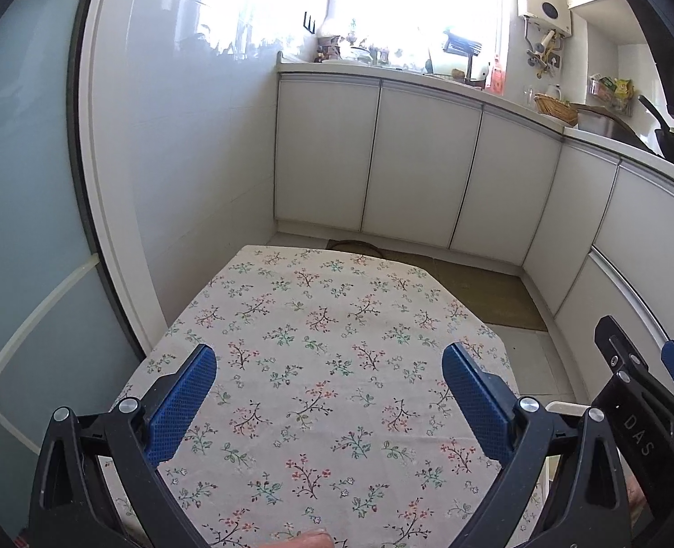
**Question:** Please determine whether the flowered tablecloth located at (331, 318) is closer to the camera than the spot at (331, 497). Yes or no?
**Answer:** no

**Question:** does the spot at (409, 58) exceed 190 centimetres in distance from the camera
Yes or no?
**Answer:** no

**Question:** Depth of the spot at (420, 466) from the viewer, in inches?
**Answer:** 11.0 inches

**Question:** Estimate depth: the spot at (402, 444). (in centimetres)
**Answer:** 30.7 centimetres

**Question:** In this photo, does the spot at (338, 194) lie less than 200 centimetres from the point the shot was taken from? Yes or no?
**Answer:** yes

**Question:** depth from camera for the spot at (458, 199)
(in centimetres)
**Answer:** 103.5 centimetres

